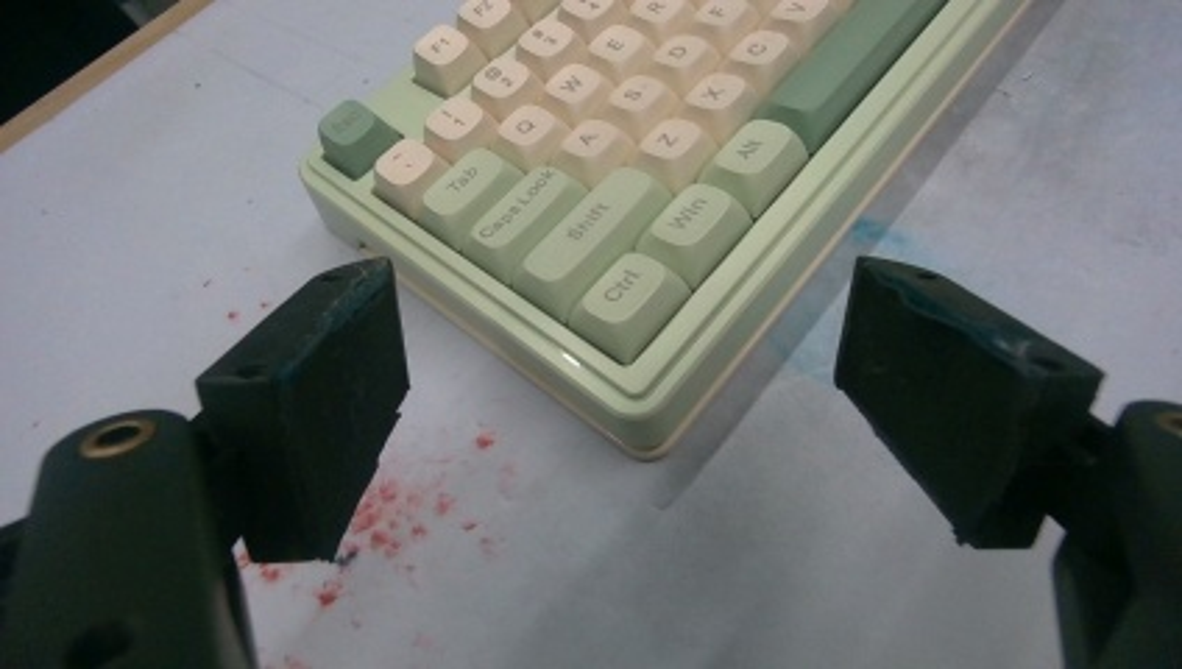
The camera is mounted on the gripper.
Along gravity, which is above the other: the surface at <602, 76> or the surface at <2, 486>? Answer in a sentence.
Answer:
It's the surface at <602, 76>.
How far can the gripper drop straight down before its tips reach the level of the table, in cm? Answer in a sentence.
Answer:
The tips are 4 centimeters up.
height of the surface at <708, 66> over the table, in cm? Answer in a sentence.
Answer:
It's 3 centimeters up.
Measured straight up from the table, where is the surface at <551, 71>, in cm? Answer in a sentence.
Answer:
It's 3 centimeters up.
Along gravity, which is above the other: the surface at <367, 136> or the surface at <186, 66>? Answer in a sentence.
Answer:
It's the surface at <367, 136>.
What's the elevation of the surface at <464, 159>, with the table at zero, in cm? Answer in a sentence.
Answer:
It's 3 centimeters up.
